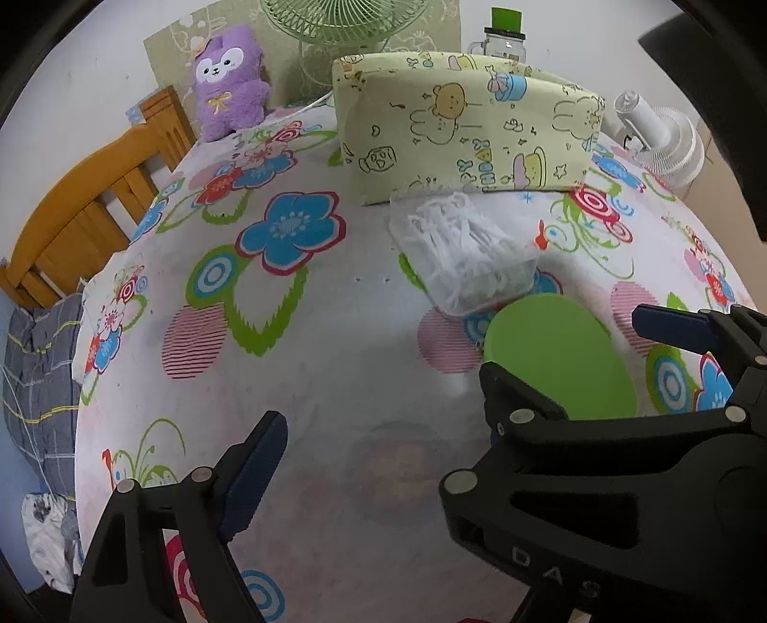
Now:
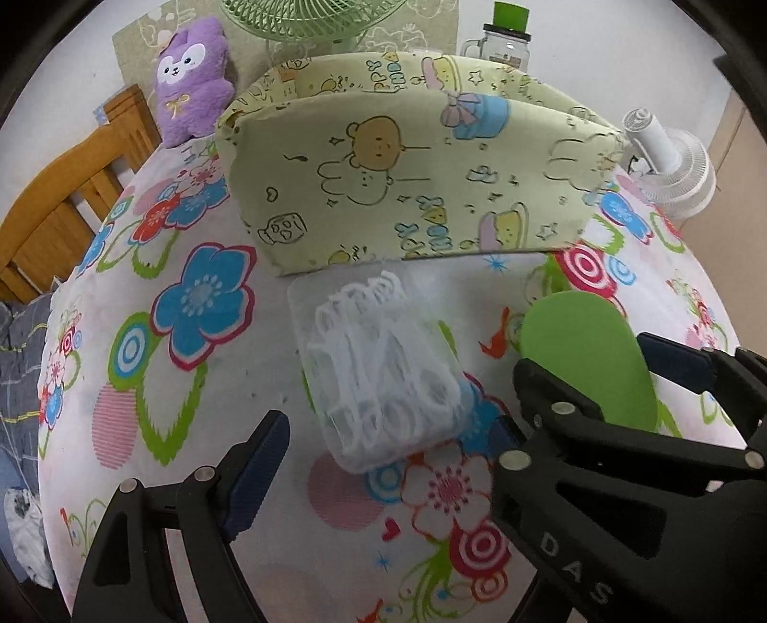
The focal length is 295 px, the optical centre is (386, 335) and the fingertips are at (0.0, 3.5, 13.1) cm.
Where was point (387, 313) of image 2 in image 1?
[465, 213]
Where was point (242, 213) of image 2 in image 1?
[349, 144]
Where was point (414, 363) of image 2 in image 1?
[493, 237]
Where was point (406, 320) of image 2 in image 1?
[480, 216]
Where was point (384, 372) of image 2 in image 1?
[472, 248]
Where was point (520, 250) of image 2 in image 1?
[543, 188]
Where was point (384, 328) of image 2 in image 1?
[465, 222]
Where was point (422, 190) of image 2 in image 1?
[476, 135]
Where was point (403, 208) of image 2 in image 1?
[463, 147]
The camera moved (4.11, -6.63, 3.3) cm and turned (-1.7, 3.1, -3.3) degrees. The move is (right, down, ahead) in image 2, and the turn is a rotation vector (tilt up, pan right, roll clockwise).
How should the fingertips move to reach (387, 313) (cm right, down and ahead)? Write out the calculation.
Same point in image 1: (465, 213)
Lens distortion: too large to triangulate
Depth by eye ≈ 12.9 cm
Right of the camera = (x - centre x) * depth / focal length = (387 - 386) * 12.9 / 295 = 0.0 cm
Down from the camera = (y - centre y) * depth / focal length = (313 - 335) * 12.9 / 295 = -1.0 cm
Offset = (right, down, depth) - fingertips = (0.0, -1.0, 12.9) - (0.0, 3.5, 13.1) = (0.0, -4.5, -0.2) cm
Between the fingers? no
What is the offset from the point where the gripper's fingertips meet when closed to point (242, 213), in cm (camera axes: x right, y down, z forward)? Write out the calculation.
Same point in image 1: (349, 144)
Lens distortion: too large to triangulate
Depth by eye ≈ 11.3 cm
Right of the camera ≈ -6.5 cm
Down from the camera ≈ -5.5 cm
Offset = (right, down, depth) - fingertips = (-6.5, -5.5, 11.3) - (0.0, 3.5, 13.1) = (-6.5, -9.0, -1.8) cm
Between the fingers? no
